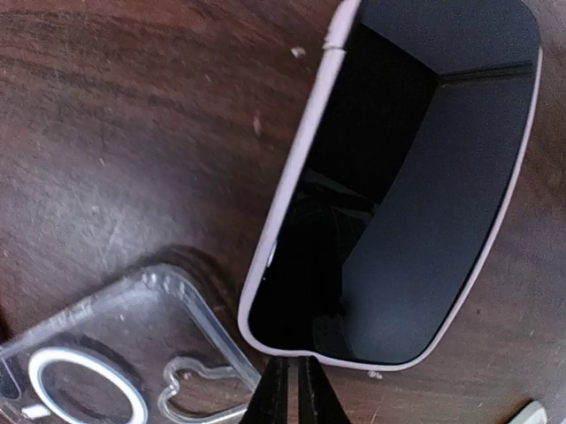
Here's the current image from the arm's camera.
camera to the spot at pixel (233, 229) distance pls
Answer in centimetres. Approximately 8.9 cm.
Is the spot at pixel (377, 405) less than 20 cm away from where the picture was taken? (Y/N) Y.
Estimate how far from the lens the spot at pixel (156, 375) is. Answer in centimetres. Approximately 9.7 cm.
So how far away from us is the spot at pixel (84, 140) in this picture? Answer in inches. Approximately 3.0 in.
